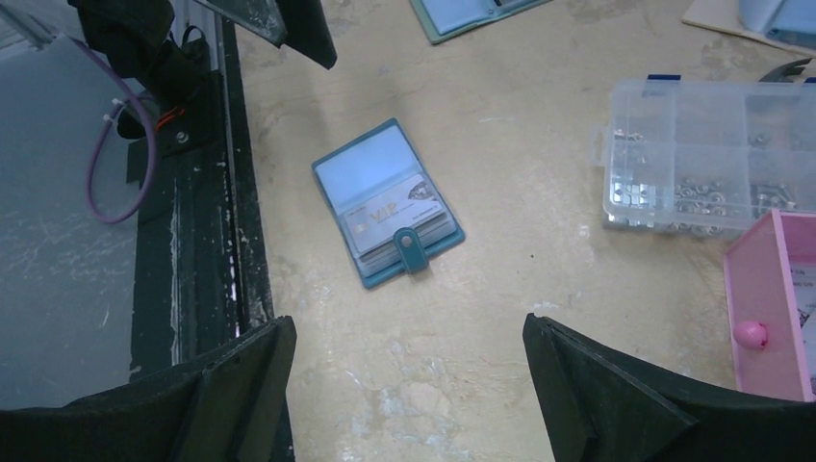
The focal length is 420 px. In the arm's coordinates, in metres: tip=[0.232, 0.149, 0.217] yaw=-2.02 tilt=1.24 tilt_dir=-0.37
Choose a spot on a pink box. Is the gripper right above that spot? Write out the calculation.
Pink box: pixel (777, 243)
Spot straight below the gripper: (465, 406)
Offset right in the image ~ 0.209 m
Offset up in the image ~ 0.081 m
Image right, in the arm's axes = (cos(yaw), sin(yaw)) = (cos(-2.02), sin(-2.02)) = (-0.434, -0.901)
Image up, in the arm's axes = (-sin(yaw), cos(yaw)) = (0.901, -0.434)
Move = offset right * image right + offset up * image up = 0.209 * (-0.434, -0.901) + 0.081 * (0.901, -0.434) = (-0.018, -0.223) m
New position = tip + move = (0.232, 0.149) + (-0.018, -0.223) = (0.214, -0.074) m
Length of the move = sqrt((-0.018)**2 + (-0.223)**2) = 0.224 m
Lined up (within 0.02 m)? 0.224 >= 0.02, so no
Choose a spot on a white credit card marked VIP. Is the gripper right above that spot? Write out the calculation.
White credit card marked VIP: pixel (406, 206)
Spot straight below the gripper: (465, 406)
Offset right in the image ~ -0.042 m
Offset up in the image ~ 0.175 m
Image right, in the arm's axes = (cos(yaw), sin(yaw)) = (cos(-2.02), sin(-2.02)) = (-0.434, -0.901)
Image up, in the arm's axes = (-sin(yaw), cos(yaw)) = (0.901, -0.434)
Move = offset right * image right + offset up * image up = -0.042 * (-0.434, -0.901) + 0.175 * (0.901, -0.434) = (0.176, -0.038) m
New position = tip + move = (0.232, 0.149) + (0.176, -0.038) = (0.408, 0.111) m
Length of the move = sqrt(0.176**2 + (-0.038)**2) = 0.180 m
Lined up (within 0.02 m)? 0.180 >= 0.02, so no
